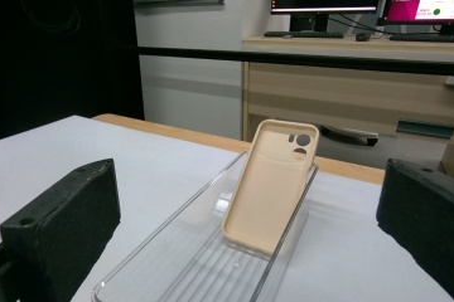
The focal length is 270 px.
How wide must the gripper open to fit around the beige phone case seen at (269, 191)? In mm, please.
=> 77 mm
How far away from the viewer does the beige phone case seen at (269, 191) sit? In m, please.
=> 0.328 m
